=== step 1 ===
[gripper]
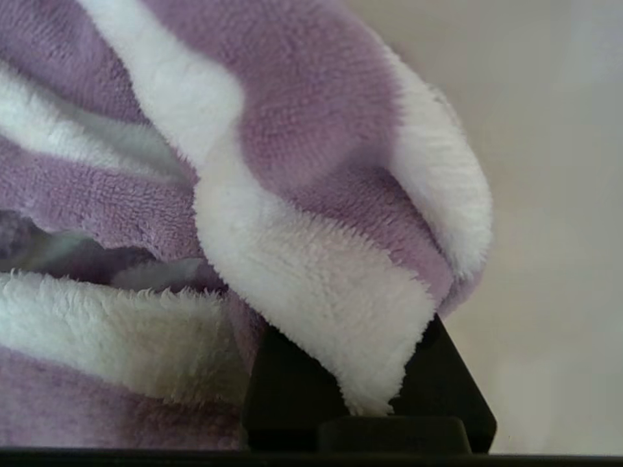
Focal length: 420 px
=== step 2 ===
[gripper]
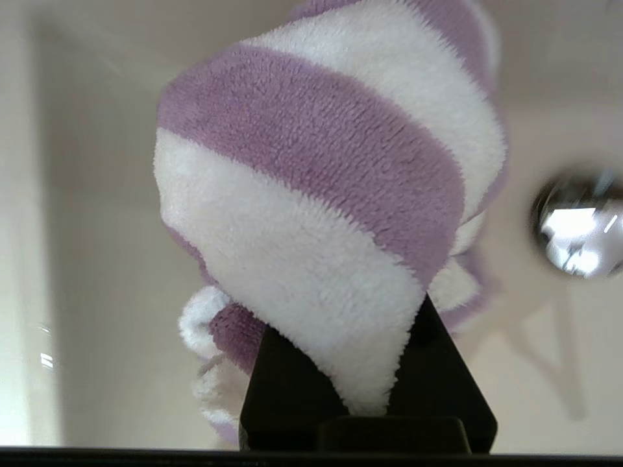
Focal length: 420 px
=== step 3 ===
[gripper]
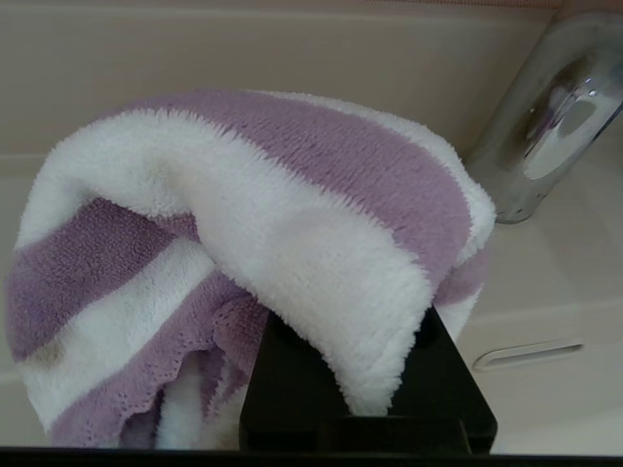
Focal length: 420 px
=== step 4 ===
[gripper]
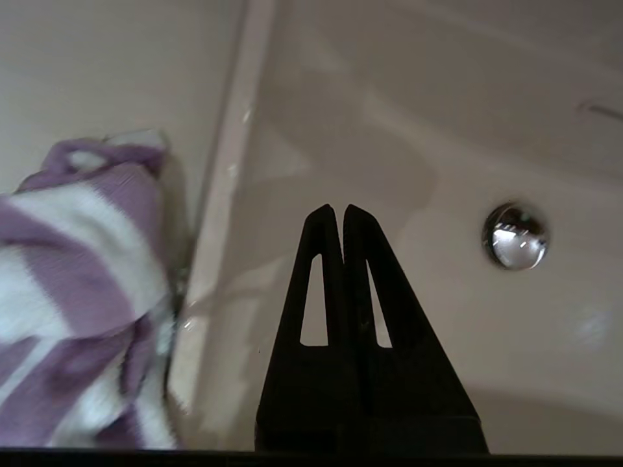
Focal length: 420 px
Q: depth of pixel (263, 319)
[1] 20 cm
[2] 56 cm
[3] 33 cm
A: [3]
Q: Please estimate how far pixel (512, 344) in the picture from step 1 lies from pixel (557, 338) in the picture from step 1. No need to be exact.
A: 2 cm
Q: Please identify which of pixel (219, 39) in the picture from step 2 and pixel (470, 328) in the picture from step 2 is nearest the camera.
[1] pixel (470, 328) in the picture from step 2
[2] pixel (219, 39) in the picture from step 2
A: [2]
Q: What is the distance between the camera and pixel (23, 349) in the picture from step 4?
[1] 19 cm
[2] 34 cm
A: [1]
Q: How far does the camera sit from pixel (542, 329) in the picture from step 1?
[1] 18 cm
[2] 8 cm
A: [1]
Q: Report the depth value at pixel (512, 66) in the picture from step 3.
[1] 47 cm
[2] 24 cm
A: [2]
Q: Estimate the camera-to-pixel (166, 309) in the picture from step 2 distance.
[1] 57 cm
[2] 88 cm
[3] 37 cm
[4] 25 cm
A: [4]
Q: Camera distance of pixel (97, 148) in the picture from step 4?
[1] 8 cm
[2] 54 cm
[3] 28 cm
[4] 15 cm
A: [3]
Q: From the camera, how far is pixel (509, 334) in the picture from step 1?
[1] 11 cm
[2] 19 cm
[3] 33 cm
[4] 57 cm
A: [2]
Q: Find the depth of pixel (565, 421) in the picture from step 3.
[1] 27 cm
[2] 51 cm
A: [1]
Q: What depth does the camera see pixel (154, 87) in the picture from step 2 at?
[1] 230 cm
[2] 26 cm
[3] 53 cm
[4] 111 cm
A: [2]
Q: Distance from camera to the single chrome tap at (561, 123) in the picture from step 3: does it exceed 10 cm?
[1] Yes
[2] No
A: [1]
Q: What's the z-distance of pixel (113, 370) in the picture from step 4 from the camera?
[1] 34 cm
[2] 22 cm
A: [2]
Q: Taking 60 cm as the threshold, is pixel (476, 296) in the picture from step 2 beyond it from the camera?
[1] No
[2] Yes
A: [1]
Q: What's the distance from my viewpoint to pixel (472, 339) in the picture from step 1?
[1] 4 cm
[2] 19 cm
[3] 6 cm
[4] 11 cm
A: [2]
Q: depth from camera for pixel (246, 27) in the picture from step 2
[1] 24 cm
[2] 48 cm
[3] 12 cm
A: [1]
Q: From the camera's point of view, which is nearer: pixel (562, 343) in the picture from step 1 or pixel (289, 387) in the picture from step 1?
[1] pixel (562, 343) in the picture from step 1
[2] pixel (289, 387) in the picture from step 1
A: [2]
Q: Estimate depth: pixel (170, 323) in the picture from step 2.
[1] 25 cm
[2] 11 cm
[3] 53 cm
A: [1]
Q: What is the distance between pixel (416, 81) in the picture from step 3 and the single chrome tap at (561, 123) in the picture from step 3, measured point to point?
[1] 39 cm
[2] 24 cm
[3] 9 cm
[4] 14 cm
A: [3]
